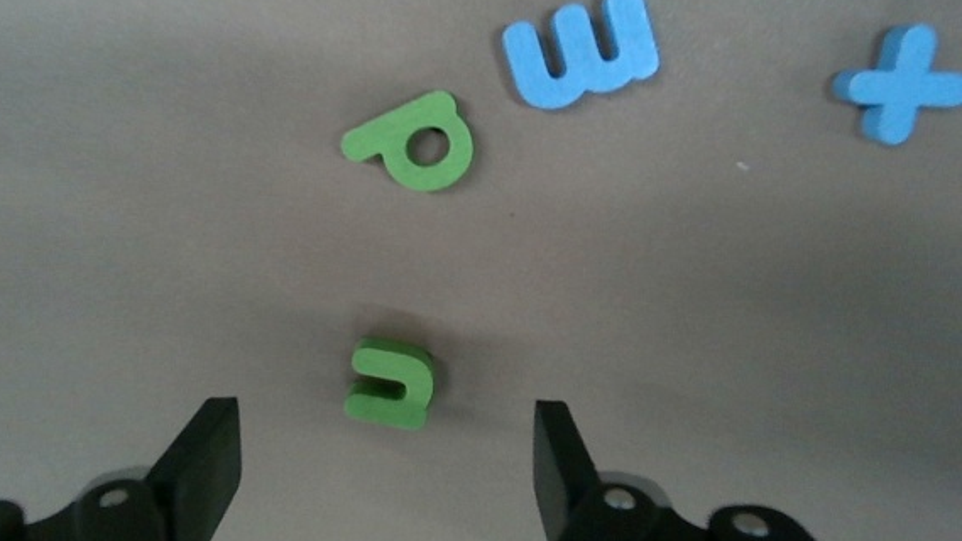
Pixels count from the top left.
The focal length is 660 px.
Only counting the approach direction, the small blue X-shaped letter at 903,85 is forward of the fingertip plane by 1 cm.
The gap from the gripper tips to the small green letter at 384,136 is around 8 cm.
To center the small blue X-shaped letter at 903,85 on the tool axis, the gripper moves 13 cm right and 9 cm up.
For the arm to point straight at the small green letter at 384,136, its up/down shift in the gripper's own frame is 8 cm up.
